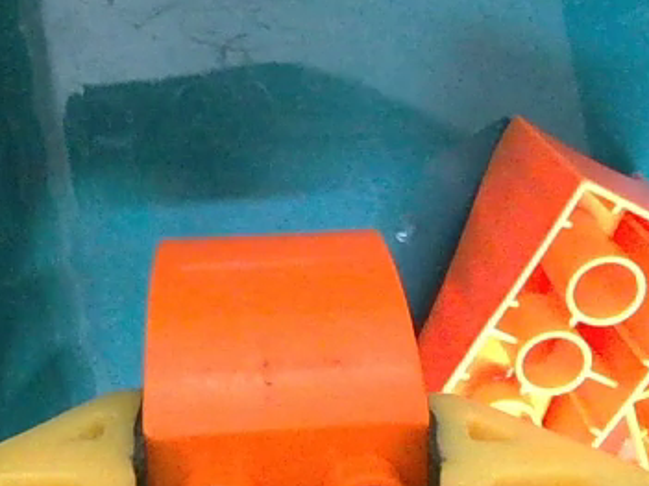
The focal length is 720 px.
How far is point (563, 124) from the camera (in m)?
0.150
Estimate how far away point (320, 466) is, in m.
0.076
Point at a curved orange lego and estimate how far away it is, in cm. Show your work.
Position in the image: (276, 364)
Opposite edges: (142, 408), (425, 391)
Apparent size = √((425 − 142)² + (408 − 391)²) = 284 px
Real size ≈ 3.1 cm
Distance = focal length × real size / apparent size = 720 × 3.1 / 284 = 7.9 cm
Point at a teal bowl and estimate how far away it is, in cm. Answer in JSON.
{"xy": [232, 4], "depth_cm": 14.2}
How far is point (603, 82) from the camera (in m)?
0.150
